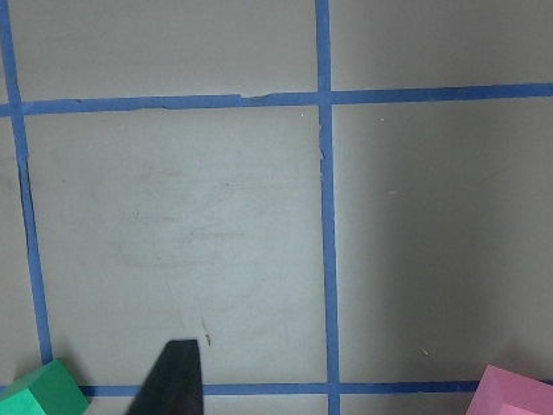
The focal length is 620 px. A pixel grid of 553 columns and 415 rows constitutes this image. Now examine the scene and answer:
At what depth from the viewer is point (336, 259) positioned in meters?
0.488

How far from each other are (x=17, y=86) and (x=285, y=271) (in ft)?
0.819

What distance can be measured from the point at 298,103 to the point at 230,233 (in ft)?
0.378

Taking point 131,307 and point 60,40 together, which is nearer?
point 60,40

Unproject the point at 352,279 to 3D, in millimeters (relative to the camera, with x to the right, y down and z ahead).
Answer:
(60, 57, 490)

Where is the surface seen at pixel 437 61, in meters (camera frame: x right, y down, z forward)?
(0.118, -0.108, 0.446)

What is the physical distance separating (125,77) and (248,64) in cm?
9.5

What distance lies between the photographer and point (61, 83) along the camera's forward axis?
1.606 feet

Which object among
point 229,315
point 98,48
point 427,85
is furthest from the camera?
point 229,315

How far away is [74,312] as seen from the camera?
528mm

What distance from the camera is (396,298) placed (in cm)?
48.8

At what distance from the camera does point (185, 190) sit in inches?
19.43

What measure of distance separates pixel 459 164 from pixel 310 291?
0.507 feet

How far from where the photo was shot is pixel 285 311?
1.650ft

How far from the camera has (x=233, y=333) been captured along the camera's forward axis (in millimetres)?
513

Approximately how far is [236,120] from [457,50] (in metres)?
0.173

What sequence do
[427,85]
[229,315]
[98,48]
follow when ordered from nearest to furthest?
1. [427,85]
2. [98,48]
3. [229,315]

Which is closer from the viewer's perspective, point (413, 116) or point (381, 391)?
point (413, 116)

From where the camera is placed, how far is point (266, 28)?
18.06 inches

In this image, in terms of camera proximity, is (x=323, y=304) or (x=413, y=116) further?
(x=323, y=304)

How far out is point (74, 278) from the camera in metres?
0.522

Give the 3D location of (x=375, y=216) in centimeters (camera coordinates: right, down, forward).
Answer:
(7.6, 0.7, 47.6)

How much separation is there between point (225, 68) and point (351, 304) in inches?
8.22
